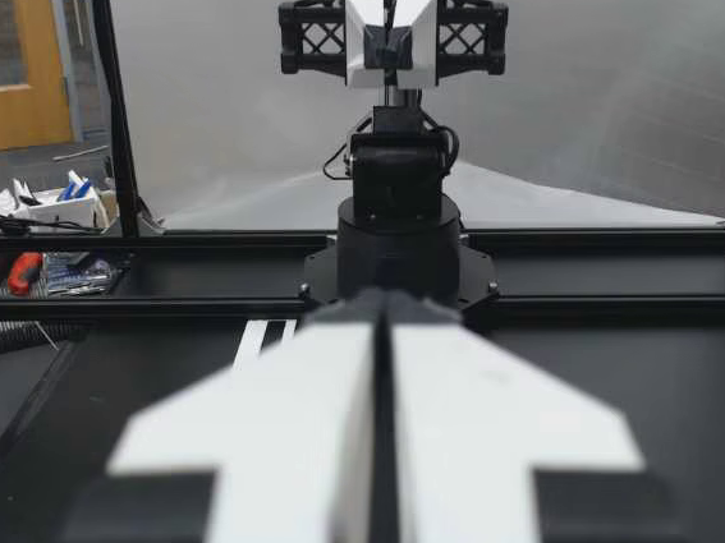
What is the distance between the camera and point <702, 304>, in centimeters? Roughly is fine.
Point <702, 304> sits about 76cm away.
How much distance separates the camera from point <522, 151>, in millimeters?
The depth is 1033mm.
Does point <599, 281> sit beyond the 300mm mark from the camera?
Yes.
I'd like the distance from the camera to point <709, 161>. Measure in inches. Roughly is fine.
Close to 40in.
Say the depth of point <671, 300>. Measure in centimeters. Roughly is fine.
That's 76cm.
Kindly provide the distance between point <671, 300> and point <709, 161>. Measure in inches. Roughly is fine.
Around 14in.
